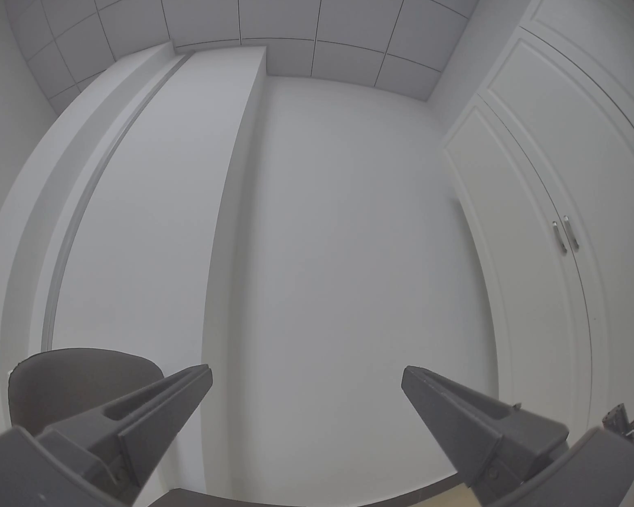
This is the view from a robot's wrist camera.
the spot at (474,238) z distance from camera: 32.6 in
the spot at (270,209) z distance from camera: 38.4 in
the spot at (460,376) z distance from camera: 31.3 in
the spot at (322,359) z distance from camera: 29.6 in
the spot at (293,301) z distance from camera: 32.3 in
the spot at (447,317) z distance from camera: 35.5 in
